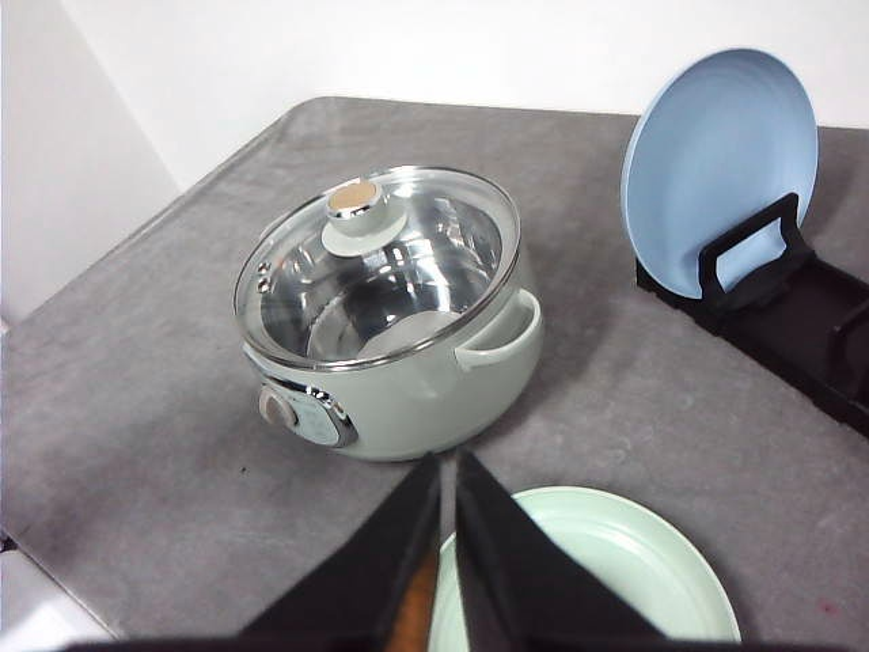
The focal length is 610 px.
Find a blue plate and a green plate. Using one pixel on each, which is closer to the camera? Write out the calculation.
Blue plate: pixel (725, 139), depth ≈ 51.9 cm
Green plate: pixel (619, 539), depth ≈ 42.1 cm
Comparison: 42.1 < 51.9
Answer: green plate
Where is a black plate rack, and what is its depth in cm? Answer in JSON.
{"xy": [794, 315], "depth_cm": 51.4}
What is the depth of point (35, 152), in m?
1.329
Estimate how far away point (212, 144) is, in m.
1.390
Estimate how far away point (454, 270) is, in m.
0.580
